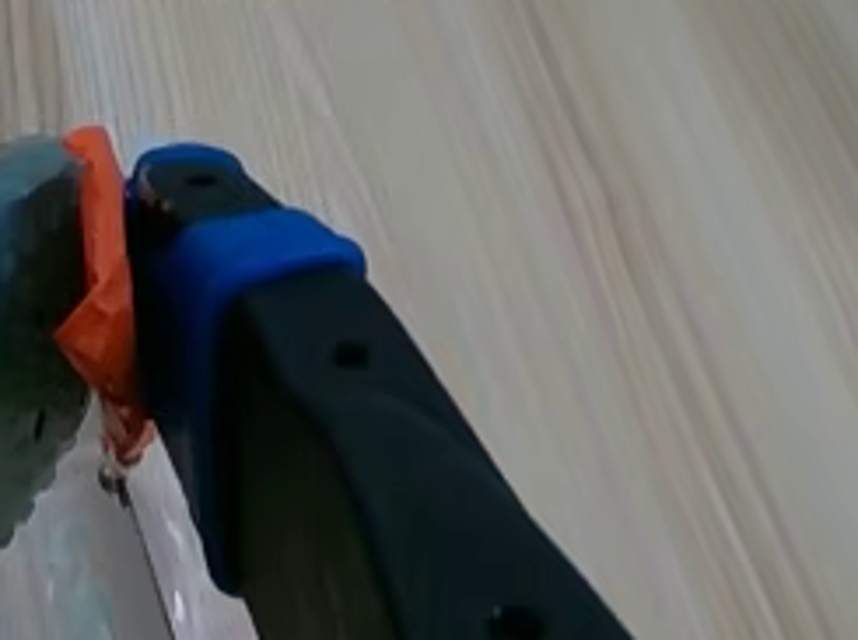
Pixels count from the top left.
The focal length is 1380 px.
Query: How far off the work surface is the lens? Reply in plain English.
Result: It's 0.325 metres up.
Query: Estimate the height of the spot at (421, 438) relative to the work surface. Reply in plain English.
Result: Its height is 0.257 metres.
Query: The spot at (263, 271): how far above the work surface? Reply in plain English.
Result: Its height is 0.243 metres.
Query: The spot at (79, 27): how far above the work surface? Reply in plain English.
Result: It's 0.000 metres up.
